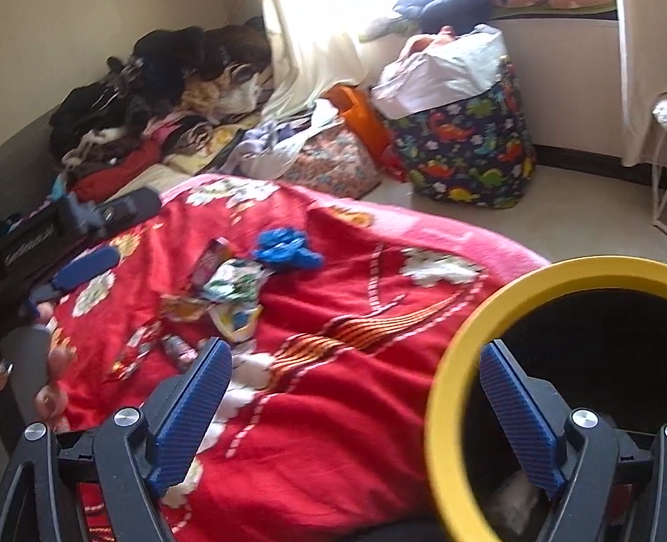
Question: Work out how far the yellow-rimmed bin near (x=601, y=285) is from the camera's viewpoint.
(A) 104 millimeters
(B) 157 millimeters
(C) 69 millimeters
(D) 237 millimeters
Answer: D

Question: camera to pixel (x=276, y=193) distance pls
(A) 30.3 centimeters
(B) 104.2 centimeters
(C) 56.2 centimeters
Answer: C

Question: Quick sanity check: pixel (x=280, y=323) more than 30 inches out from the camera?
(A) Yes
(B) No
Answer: B

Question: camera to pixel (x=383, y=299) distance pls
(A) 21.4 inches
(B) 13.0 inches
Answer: B

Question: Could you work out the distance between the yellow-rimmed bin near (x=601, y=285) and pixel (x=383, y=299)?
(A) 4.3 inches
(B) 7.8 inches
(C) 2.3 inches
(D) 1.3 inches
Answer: B

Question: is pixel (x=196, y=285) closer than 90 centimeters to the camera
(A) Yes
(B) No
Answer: A

